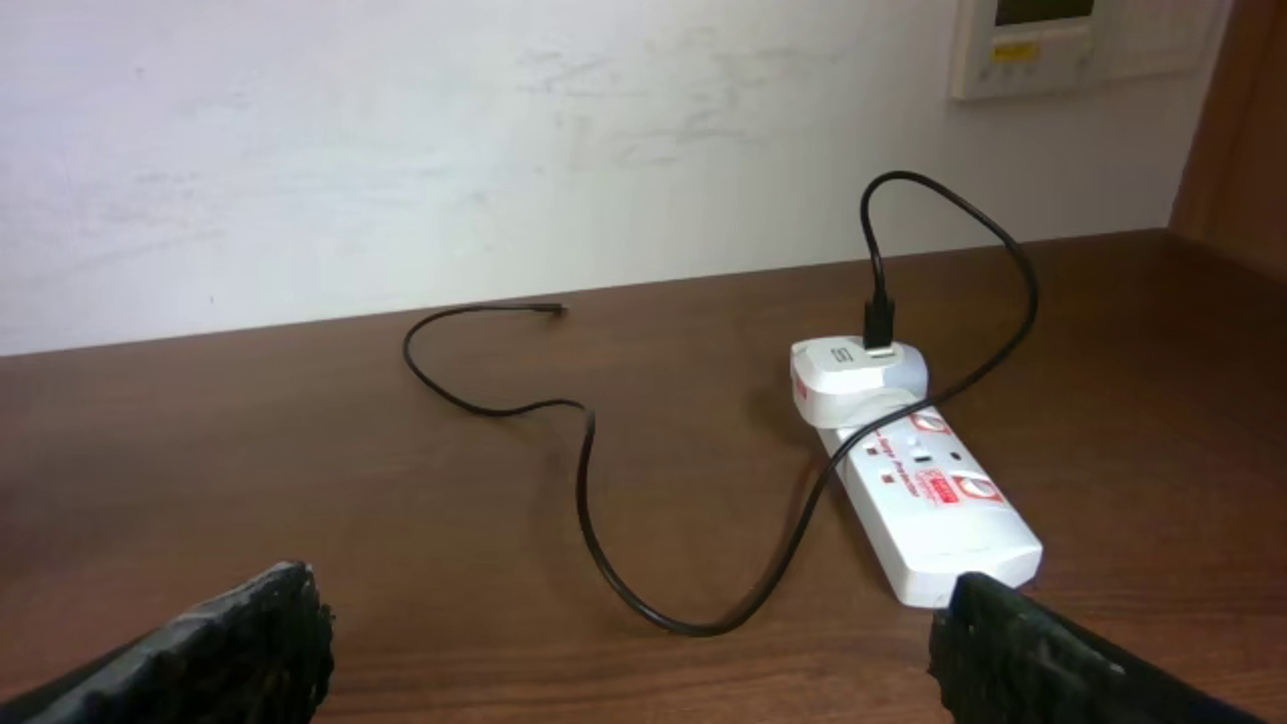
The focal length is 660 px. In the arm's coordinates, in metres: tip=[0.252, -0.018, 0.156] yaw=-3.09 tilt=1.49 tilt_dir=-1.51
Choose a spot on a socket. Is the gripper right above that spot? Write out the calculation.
Socket: pixel (930, 509)
Going straight down, the gripper lands: below the picture
Error right in the picture ≈ 0.120 m
Error up in the picture ≈ 0.164 m
Picture right, in the arm's axes = (cos(yaw), sin(yaw)) = (cos(-3.09), sin(-3.09)) = (-0.999, -0.052)
Picture up, in the arm's axes = (-sin(yaw), cos(yaw)) = (0.052, -0.999)
Move = error right * picture right + error up * picture up = 0.120 * (-0.999, -0.052) + 0.164 * (0.052, -0.999) = (-0.111, -0.170) m
New position = tip + move = (0.252, -0.018) + (-0.111, -0.170) = (0.141, -0.188) m
Length of the move = sqrt((-0.111)^2 + (-0.170)^2) = 0.203 m
Lined up (within 0.02 m)? 0.203 >= 0.02, so no
